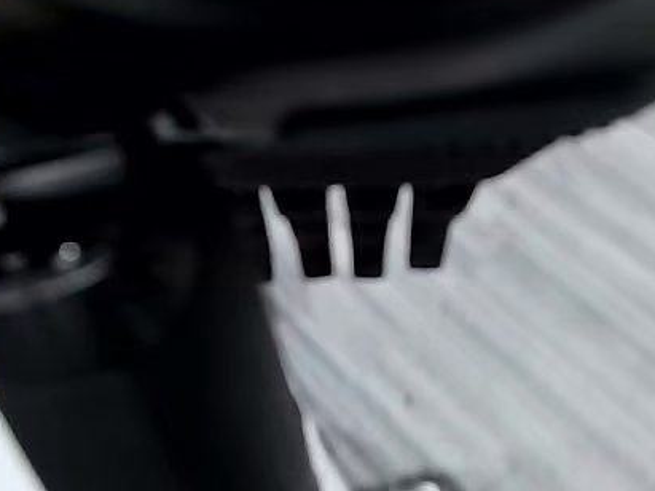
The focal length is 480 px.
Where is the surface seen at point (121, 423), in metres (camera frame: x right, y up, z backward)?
(-0.030, -0.026, -0.072)

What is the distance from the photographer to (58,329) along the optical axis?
63mm

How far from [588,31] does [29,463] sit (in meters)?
0.096

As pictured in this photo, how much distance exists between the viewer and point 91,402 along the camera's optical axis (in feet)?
0.226

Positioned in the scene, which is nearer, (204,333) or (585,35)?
(585,35)

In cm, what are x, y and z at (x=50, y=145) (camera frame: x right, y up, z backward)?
(-3.4, 1.2, -6.4)

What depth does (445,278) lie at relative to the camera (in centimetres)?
77.1

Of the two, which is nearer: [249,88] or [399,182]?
[249,88]

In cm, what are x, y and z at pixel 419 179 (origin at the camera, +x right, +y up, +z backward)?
(1.4, 1.0, -7.1)

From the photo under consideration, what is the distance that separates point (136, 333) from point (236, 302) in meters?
0.016

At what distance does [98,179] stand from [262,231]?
5.7 centimetres

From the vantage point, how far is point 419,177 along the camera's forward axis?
2.76 inches

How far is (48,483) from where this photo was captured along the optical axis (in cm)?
7.8

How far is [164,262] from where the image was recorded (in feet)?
0.226

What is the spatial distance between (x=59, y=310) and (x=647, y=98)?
0.248 feet

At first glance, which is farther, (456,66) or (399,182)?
(399,182)

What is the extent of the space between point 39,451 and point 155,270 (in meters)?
0.035

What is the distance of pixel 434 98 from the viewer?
5.2cm

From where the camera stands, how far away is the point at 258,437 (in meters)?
0.080

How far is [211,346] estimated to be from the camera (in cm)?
7.4

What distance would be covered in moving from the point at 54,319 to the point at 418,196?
8.4 cm
